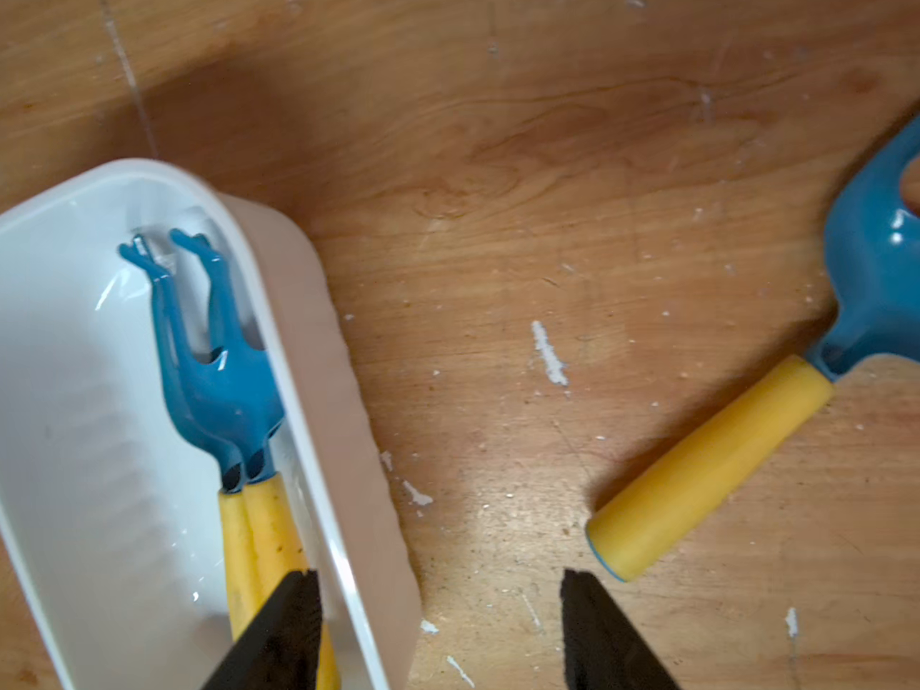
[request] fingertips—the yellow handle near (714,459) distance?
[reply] about 12.8cm
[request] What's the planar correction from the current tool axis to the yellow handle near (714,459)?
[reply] right by 9.7cm, down by 3.2cm
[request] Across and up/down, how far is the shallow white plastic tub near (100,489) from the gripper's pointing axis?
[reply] left by 18.0cm, down by 9.0cm
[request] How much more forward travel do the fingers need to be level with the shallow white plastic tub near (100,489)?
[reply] about 12.1cm
